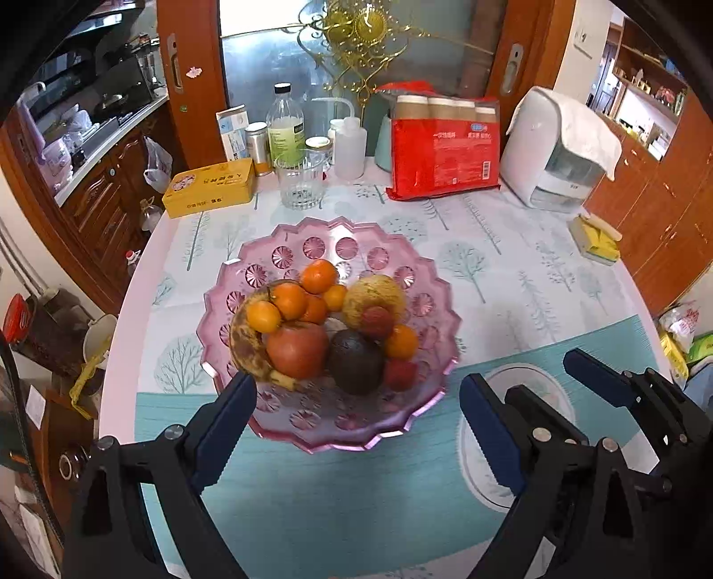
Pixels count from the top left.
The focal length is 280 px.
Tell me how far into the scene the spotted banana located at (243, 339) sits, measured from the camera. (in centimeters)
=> The depth is 25.4 cm.
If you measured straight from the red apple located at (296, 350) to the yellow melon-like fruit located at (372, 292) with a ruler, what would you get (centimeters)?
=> Roughly 9.9 cm.
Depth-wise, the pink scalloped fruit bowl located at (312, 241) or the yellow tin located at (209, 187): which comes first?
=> Looks like the pink scalloped fruit bowl.
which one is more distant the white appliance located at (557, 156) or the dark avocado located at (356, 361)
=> The white appliance is the farther one.
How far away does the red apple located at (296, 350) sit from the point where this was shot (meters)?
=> Depth: 0.259 m.
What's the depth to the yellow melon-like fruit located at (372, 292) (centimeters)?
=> I'd estimate 29.0 cm.
